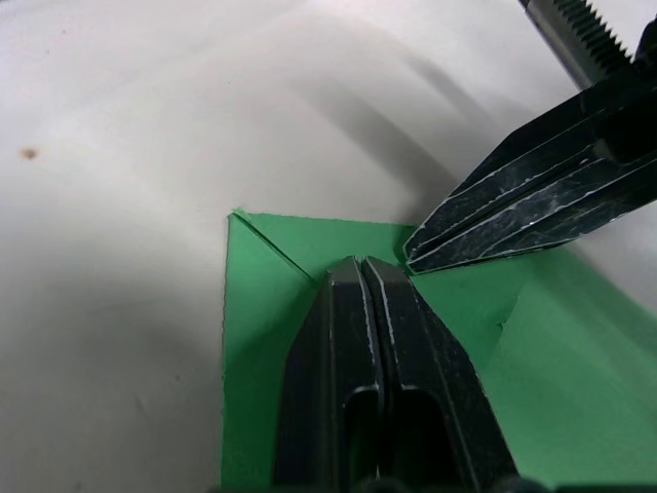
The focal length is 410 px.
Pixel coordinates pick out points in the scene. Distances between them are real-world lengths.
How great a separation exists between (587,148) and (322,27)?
0.413 feet

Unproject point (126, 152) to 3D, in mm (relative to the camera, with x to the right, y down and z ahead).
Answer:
(-56, -26, 111)

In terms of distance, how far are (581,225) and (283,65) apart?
115 millimetres

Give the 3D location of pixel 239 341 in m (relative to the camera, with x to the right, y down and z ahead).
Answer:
(-0.020, 0.021, 0.090)

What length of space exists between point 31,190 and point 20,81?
4.7 cm

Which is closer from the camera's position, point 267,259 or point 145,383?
point 145,383

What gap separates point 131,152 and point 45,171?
0.021 meters

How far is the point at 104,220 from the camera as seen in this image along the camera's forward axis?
0.098 m

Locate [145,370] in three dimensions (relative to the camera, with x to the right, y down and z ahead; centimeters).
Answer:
(-3.8, 2.6, 8.3)

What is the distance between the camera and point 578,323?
0.358 ft

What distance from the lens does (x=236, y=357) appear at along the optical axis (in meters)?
0.088

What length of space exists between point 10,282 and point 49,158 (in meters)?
0.035

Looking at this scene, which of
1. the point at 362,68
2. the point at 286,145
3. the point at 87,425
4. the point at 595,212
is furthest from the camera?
the point at 362,68

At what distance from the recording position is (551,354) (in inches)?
4.05

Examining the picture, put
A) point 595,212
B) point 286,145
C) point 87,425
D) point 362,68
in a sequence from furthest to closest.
point 362,68 → point 286,145 → point 595,212 → point 87,425

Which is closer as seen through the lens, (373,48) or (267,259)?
(267,259)

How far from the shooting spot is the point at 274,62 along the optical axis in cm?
15.2

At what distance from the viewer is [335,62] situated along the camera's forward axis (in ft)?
0.529

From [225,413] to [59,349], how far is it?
37mm

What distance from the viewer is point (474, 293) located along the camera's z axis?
104 millimetres

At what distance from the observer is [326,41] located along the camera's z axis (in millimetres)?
169

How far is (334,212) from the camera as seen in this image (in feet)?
0.381

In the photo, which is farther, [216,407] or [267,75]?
[267,75]
